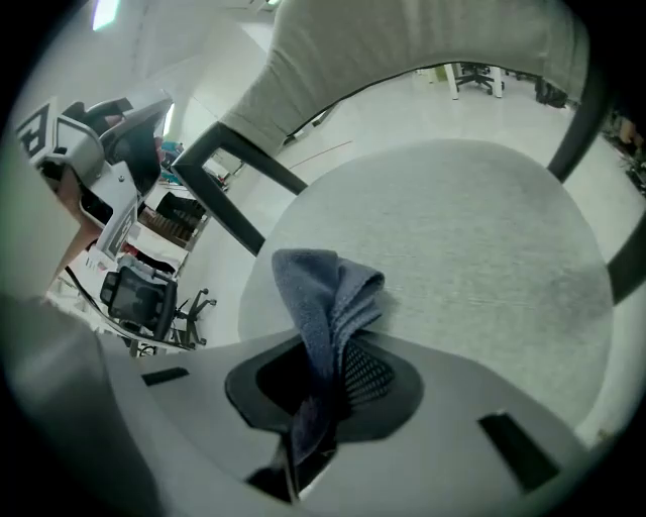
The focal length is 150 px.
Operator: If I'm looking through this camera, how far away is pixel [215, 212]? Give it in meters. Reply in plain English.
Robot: It's roughly 0.20 m from the lens.
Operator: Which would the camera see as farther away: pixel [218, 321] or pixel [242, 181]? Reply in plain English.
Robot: It's pixel [242, 181].
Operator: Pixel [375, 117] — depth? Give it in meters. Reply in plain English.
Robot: Maybe 1.32 m.
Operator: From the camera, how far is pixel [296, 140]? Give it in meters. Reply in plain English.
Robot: The depth is 2.41 m.
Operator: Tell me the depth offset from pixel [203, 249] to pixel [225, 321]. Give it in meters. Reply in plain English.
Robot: -0.74 m, approximately.
